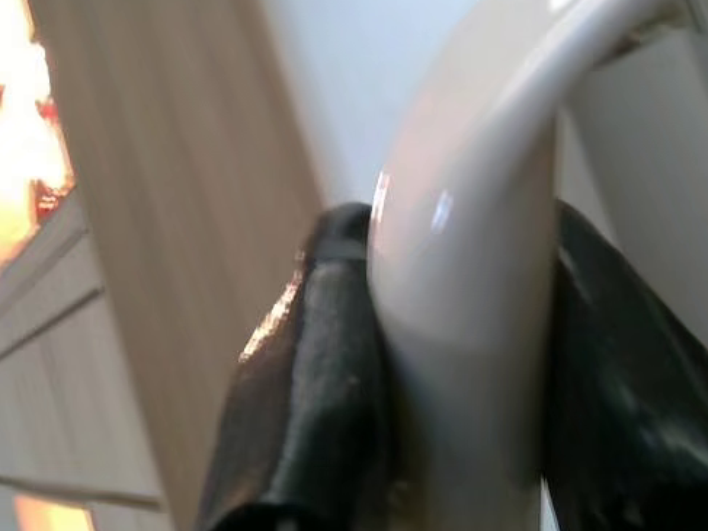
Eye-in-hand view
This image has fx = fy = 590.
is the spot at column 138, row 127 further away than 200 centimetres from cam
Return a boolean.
false
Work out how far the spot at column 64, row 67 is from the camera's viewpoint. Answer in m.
0.878
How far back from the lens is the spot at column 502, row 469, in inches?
2.8
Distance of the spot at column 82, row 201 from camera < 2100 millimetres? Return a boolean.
true
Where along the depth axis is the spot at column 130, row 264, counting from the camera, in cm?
87.3
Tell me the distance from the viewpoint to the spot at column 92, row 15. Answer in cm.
92.2
